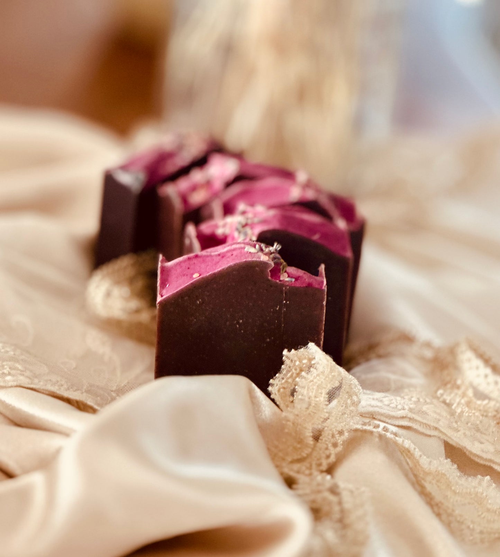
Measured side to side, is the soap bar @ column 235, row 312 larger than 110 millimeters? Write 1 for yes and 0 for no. 0
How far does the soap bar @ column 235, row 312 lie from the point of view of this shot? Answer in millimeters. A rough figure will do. 361
